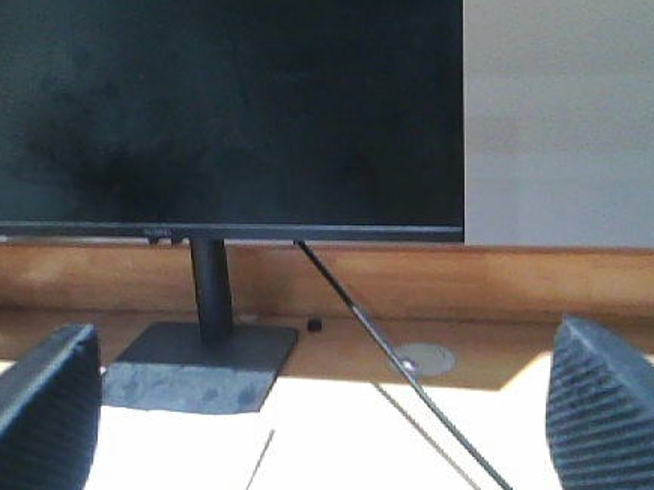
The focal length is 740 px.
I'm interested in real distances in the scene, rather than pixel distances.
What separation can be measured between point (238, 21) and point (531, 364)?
424 millimetres

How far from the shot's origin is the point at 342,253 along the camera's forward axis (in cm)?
84.1

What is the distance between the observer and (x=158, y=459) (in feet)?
2.03

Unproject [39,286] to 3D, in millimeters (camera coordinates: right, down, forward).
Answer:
(-355, 51, 936)

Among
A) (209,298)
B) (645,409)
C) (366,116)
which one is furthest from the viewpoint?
(209,298)

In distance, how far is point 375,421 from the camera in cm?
66.3

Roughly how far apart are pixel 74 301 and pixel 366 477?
0.49 meters

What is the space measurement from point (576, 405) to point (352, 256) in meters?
0.72

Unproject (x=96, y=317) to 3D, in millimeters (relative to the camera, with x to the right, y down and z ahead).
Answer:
(-274, 87, 905)

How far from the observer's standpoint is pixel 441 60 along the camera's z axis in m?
0.57

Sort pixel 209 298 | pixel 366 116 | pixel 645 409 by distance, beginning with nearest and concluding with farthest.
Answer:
1. pixel 645 409
2. pixel 366 116
3. pixel 209 298

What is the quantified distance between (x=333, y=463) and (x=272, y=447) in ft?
0.18

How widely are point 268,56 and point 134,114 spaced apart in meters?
0.13

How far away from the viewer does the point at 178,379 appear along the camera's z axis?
0.74m

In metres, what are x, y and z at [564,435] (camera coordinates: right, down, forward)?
(0.036, 0.029, 0.117)

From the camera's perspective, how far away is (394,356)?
0.65 metres

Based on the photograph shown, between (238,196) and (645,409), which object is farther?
(238,196)

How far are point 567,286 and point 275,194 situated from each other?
34.9 cm

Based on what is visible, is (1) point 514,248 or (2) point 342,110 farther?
(1) point 514,248

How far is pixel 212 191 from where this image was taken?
650mm

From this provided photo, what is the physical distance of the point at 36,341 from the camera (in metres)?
0.86

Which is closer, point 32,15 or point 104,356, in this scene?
point 32,15

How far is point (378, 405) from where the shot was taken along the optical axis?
0.69 meters
